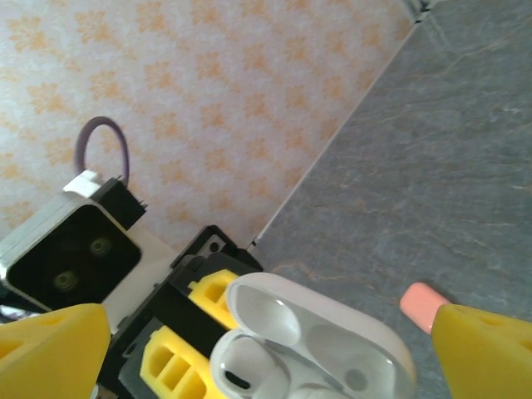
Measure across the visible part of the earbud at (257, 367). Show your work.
True size: about 1.9 cm
Edges: (221, 367), (280, 367)
Apparent size = 280 - 221 = 59 px
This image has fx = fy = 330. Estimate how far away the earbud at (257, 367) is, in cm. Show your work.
Distance from the camera = focal length * true size / apparent size = 330 * 1.9 / 59 = 10.6 cm
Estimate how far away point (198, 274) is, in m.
0.16
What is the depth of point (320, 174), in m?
0.67
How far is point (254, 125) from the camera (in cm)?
70.5
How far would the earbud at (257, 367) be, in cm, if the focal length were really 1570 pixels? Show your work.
Distance from the camera = focal length * true size / apparent size = 1570 * 1.9 / 59 = 50.6 cm
